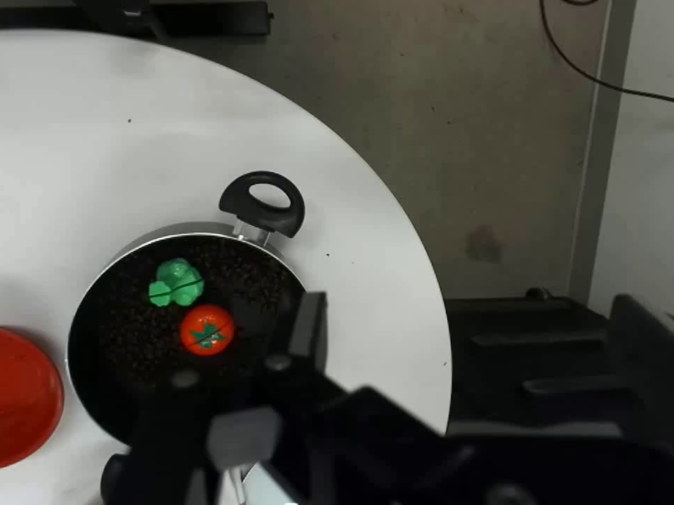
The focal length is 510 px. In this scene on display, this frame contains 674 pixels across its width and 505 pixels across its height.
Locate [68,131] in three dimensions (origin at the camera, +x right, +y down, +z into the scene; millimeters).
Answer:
(-274, -124, 548)

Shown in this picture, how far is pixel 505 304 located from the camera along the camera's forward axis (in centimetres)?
145.5

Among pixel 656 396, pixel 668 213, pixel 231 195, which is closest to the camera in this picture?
pixel 656 396

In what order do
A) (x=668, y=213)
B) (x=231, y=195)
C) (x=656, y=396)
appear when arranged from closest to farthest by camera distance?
(x=656, y=396) → (x=231, y=195) → (x=668, y=213)

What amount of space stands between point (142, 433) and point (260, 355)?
0.537 m

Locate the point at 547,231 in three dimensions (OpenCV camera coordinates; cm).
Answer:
(66.3, -6.5, 158.9)

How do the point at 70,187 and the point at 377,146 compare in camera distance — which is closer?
the point at 70,187

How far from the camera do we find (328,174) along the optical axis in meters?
0.612

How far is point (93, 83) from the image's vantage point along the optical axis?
21.34 inches

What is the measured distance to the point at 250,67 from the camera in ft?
4.292

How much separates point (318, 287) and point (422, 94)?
944mm

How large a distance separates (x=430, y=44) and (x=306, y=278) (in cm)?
100.1

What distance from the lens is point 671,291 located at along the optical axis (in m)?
1.186

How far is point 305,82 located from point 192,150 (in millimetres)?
837

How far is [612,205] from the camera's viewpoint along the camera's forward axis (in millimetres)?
1407

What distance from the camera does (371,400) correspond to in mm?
96

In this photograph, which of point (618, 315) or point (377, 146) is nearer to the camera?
point (618, 315)

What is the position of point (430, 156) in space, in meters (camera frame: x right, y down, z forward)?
(0.266, -0.276, 1.458)

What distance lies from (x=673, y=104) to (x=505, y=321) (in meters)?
0.661

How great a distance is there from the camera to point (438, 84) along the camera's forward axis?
1414mm

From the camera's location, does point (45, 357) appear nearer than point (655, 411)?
No

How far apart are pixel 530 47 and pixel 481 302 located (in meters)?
0.743

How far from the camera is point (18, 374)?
1.941 ft
